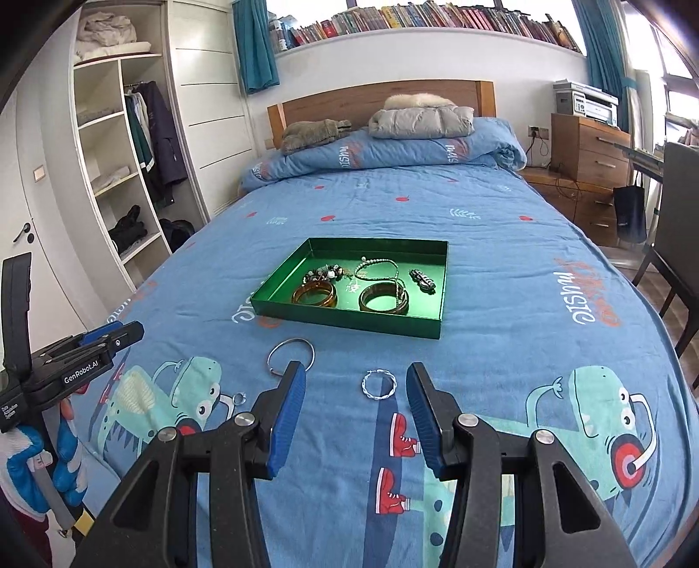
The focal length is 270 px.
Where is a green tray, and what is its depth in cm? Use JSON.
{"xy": [349, 322], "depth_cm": 37.4}
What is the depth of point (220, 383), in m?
0.34
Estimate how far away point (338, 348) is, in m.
0.36
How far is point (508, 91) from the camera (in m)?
1.18
